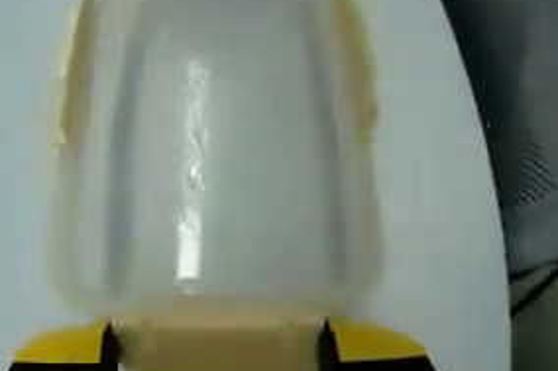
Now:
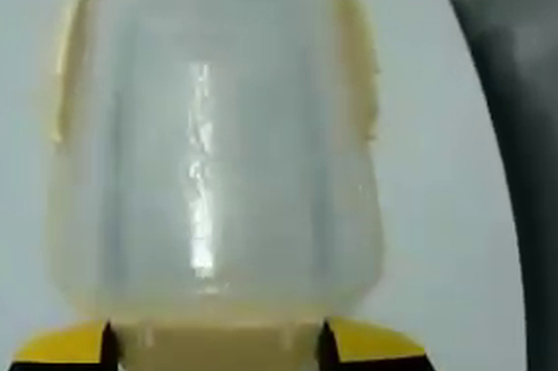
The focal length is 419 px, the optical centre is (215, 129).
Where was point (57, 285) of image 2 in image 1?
out of view
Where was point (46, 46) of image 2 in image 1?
out of view
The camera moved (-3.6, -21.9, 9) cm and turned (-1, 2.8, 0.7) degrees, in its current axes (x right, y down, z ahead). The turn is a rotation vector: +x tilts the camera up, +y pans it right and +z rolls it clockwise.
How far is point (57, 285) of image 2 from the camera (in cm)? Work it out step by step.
Match in image 1: out of view, so can't triangulate
Depth by eye ≈ 18.3 cm
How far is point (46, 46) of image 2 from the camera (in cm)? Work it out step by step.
Match in image 1: out of view, so can't triangulate
Depth by eye ≈ 24.0 cm
